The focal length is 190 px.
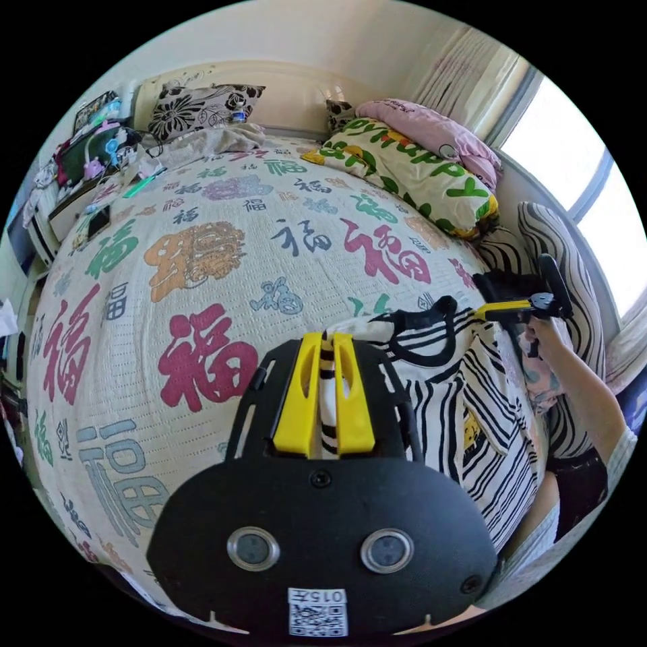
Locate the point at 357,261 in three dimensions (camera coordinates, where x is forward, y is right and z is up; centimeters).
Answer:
(34.0, 5.6, 12.7)

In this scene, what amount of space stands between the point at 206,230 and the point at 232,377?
0.946ft

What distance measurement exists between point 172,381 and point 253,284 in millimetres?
169

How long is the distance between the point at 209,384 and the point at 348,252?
1.044 ft

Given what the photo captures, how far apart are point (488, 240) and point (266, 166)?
98.7 cm

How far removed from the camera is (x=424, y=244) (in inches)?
18.92

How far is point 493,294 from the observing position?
45.6cm

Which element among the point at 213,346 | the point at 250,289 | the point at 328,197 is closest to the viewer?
the point at 213,346

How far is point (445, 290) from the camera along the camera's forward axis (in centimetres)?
39.2

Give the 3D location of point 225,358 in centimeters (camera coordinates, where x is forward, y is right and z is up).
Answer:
(20.3, -12.1, -3.4)

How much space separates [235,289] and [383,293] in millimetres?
240

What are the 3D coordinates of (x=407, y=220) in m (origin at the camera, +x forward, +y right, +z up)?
(0.547, 0.270, 0.371)

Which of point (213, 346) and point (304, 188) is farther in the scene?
point (304, 188)

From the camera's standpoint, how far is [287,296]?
265 millimetres

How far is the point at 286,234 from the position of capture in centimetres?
32.9

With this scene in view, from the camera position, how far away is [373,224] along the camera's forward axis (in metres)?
0.44

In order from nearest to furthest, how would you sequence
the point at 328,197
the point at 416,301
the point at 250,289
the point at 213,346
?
the point at 213,346 → the point at 250,289 → the point at 416,301 → the point at 328,197

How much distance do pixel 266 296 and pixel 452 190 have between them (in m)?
0.79

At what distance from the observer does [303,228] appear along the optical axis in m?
0.35

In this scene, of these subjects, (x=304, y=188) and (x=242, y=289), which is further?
(x=304, y=188)

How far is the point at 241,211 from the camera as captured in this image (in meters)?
0.34

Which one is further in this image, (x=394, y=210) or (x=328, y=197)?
(x=394, y=210)

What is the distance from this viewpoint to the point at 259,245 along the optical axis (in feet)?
0.98
